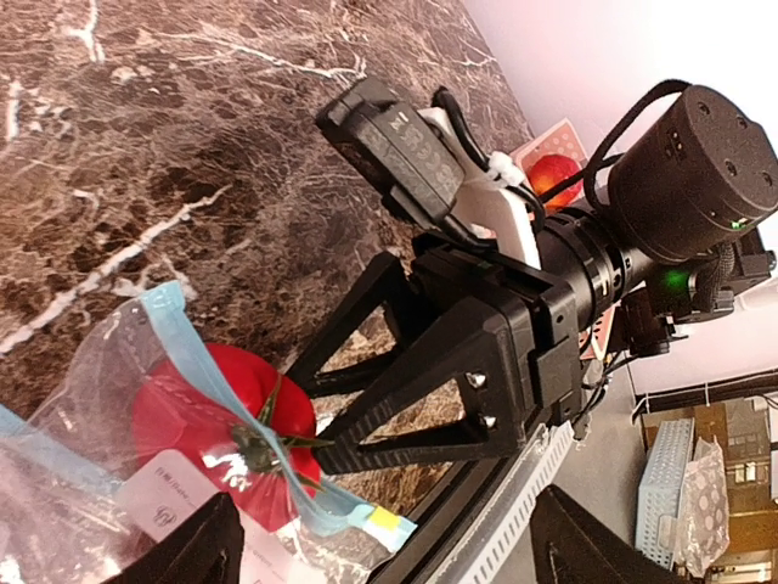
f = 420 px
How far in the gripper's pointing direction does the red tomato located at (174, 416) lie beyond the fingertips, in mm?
about 38 mm
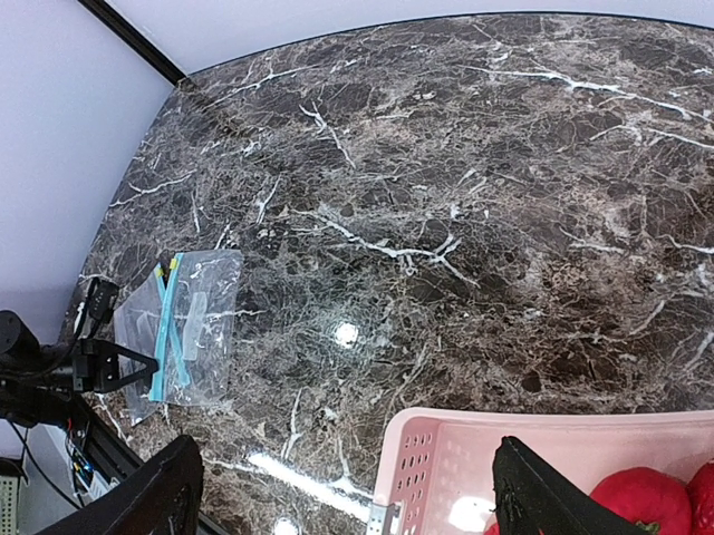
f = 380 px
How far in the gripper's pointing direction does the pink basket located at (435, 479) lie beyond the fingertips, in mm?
about 104 mm
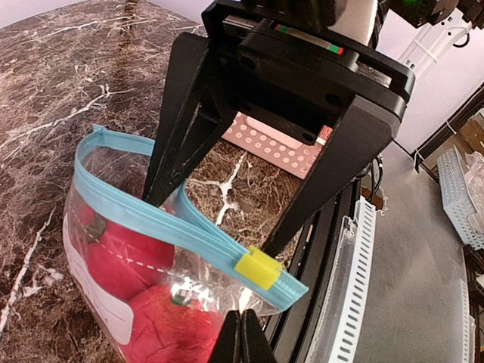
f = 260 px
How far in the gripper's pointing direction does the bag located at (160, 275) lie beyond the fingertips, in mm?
about 14 mm
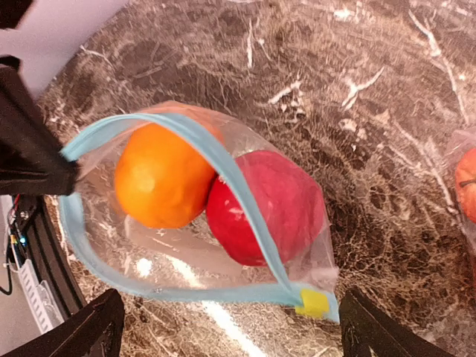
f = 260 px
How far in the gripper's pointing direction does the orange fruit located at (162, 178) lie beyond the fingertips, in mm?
about 54 mm
